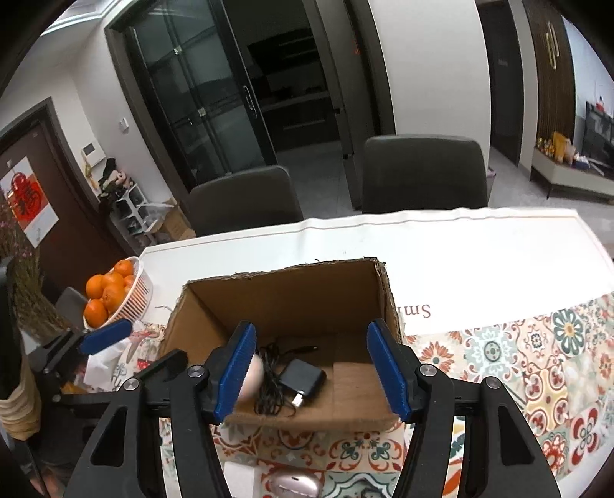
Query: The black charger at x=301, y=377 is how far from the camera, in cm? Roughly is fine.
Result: ~27 centimetres
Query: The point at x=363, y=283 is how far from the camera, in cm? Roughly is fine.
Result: ~23 centimetres
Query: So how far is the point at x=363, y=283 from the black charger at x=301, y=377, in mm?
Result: ~142 millimetres
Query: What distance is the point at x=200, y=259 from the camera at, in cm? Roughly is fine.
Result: ~56 centimetres
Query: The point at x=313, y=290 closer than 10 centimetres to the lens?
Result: no
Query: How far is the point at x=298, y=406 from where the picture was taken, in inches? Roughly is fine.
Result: ~10 inches
